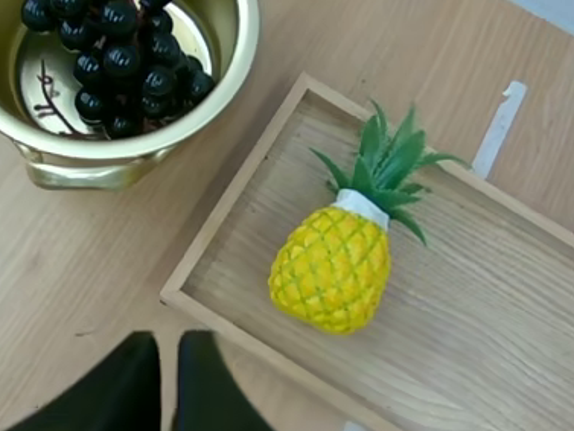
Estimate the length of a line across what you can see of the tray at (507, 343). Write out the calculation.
Real size ≈ 16.0 cm
Opposite edges: (369, 429), (513, 200)
Size in the image = √((513 − 369)² + (429 − 200)²) = 271 px
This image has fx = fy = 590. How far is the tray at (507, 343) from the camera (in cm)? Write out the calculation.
Distance from the camera = focal length × real size / size in the image = 590 × 16.0 / 271 = 34.8 cm
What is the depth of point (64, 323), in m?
0.34
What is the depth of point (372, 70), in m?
0.40
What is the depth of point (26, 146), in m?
0.29
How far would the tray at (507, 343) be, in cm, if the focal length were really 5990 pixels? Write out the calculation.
Distance from the camera = focal length × real size / size in the image = 5990 × 16.0 / 271 = 353.7 cm
